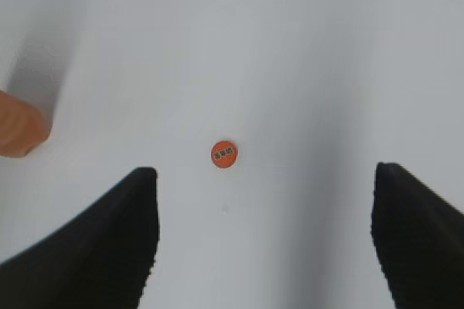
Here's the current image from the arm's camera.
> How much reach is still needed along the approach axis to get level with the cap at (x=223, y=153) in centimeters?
30.3
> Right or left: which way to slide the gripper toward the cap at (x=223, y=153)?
left
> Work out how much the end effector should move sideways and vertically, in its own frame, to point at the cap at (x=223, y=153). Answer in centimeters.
left 4.5, down 16.2
